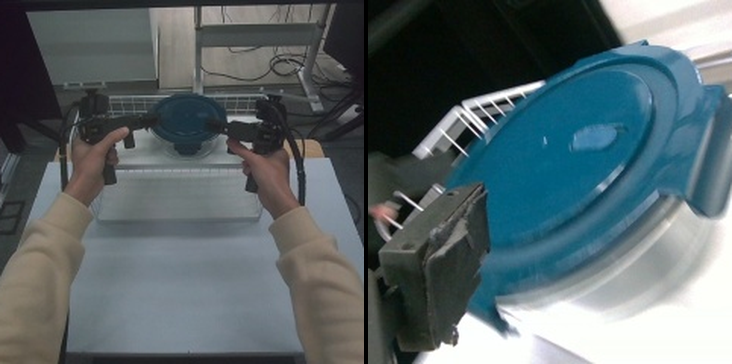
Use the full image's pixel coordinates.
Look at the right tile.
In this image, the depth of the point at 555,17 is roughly 125.3cm.
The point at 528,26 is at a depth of 129.9cm.
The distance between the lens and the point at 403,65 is 108.8cm.
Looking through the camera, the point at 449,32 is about 113.2cm away.
